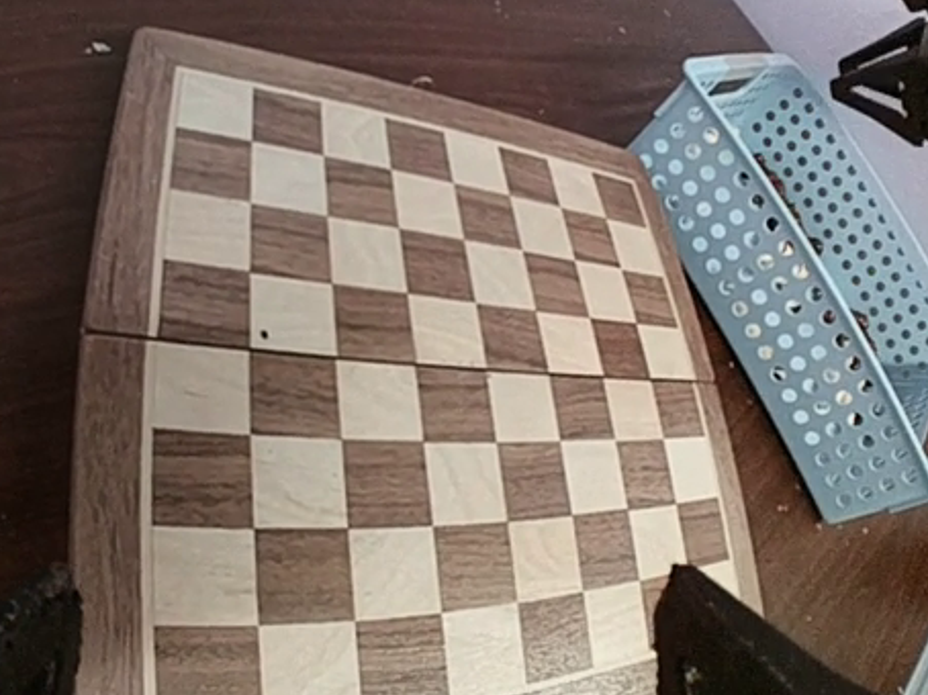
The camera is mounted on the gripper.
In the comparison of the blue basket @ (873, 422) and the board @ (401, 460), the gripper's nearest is the board.
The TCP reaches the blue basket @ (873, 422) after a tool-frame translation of 27.1 cm right, 11.5 cm down and 17.1 cm forward.
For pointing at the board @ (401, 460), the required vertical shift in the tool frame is down.
